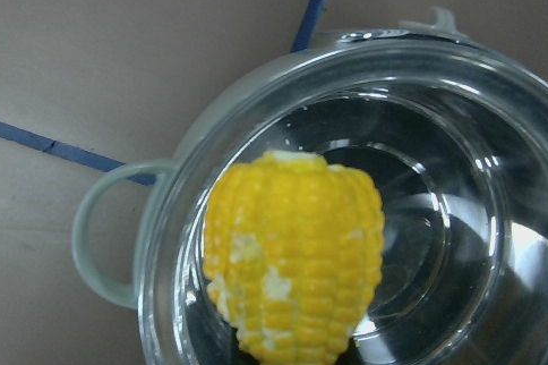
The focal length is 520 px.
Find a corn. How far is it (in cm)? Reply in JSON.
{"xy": [292, 231], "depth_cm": 13.0}
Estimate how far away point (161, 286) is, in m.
0.240
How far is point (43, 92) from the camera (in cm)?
35.6
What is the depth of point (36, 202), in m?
0.366
